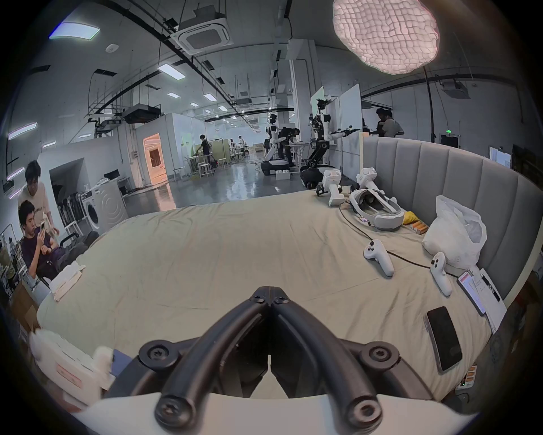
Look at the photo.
Question: Which of pixel (x=194, y=108) and pixel (x=292, y=339) is at the greater distance from the camera?
Answer: pixel (x=194, y=108)

Question: In terms of distance to the camera, which is greater: pixel (x=289, y=290) or pixel (x=141, y=204)?
Answer: pixel (x=141, y=204)

Question: For this image, determine the depth of pixel (x=374, y=311). (in cm) Digits only.
Answer: 27.0

Question: Let me know the depth of pixel (x=156, y=137). (in cm) Digits only.
Answer: 527.9

Question: I'd like the distance from the camera to pixel (x=211, y=292). (in cm) Digits only.
Answer: 37.1

Question: How far apart, point to point, are pixel (x=374, y=311) and pixel (x=292, y=339)? (in cm) Digits only.
Answer: 33.5

Question: How much is the distance from pixel (x=194, y=108) to pixel (x=156, y=137)? (in cm) Digits only.
Answer: 216.2

Question: What's the length of the vector from pixel (x=211, y=292) to pixel (x=289, y=290)? (in cm) Digits only.
Answer: 20.2

